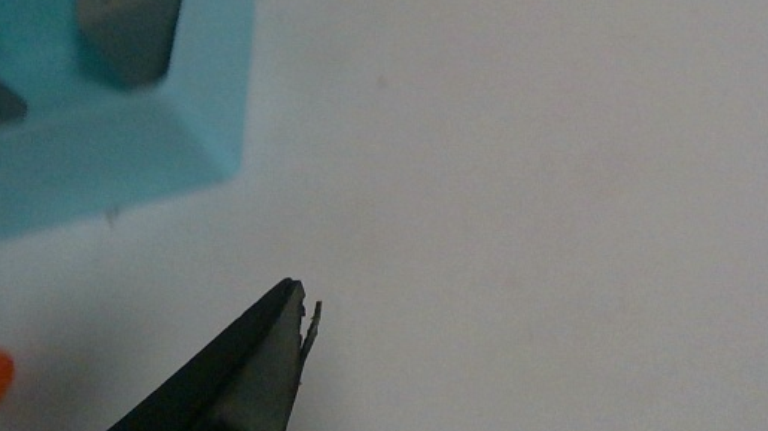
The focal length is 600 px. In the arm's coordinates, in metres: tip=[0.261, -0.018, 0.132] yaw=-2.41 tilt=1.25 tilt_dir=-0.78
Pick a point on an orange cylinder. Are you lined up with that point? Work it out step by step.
Orange cylinder: pixel (2, 375)
Going straight down, the gripper lands: below the picture
Error right in the picture: about -0.335 m
Error up in the picture: about 0.082 m
Picture right, in the arm's axes = (cos(yaw), sin(yaw)) = (cos(-2.41), sin(-2.41)) = (-0.744, -0.668)
Picture up, in the arm's axes = (-sin(yaw), cos(yaw)) = (0.668, -0.744)
Move = error right * picture right + error up * picture up = -0.335 * (-0.744, -0.668) + 0.082 * (0.668, -0.744) = (0.304, 0.163) m
Target = tip + move = (0.261, -0.018) + (0.304, 0.163) = (0.565, 0.145) m
Length of the move = sqrt(0.304^2 + 0.163^2) = 0.345 m
Lined up (within 0.02 m)? 0.345 >= 0.02, so no
